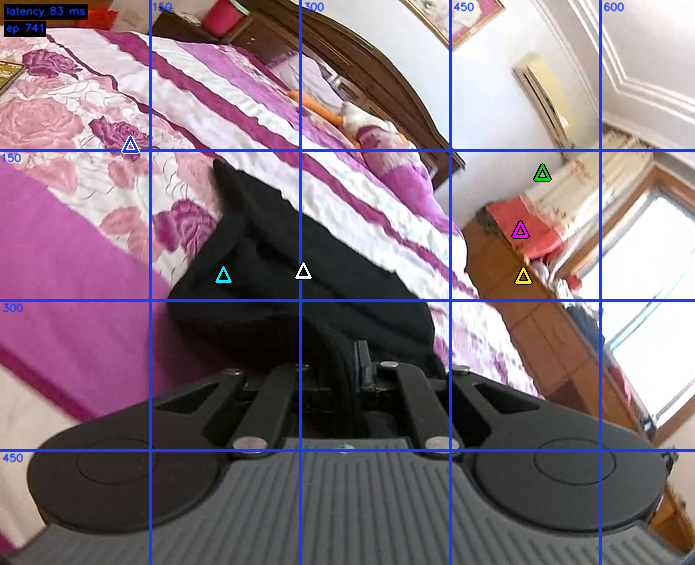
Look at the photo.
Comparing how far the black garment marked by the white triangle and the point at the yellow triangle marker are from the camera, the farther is the point at the yellow triangle marker.
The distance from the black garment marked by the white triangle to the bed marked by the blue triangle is 0.26 m.
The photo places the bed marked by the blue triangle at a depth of 0.29 m.
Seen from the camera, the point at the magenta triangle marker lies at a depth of 2.39 m.
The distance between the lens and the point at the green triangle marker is 2.55 m.
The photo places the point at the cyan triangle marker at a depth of 0.27 m.
